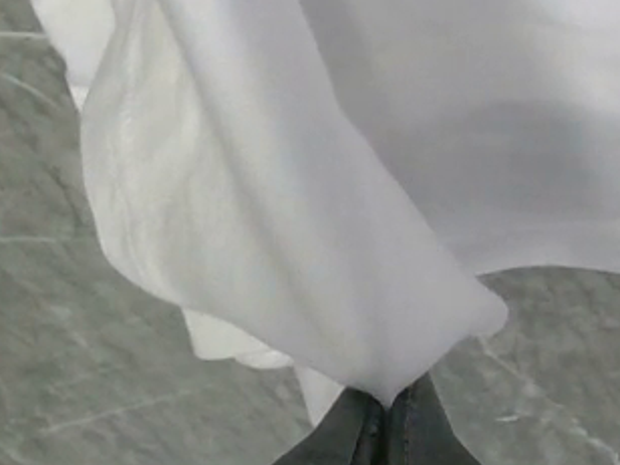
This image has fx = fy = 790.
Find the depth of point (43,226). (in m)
Maybe 0.288 m.
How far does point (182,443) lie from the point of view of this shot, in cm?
It's about 35.7 cm away.
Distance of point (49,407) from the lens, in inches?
13.8 in.
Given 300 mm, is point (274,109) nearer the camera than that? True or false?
True
